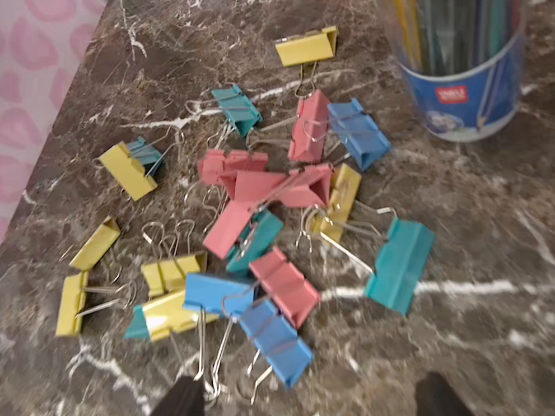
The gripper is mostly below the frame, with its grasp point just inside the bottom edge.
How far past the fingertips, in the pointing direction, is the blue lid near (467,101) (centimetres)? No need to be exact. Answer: About 14 centimetres along the axis.
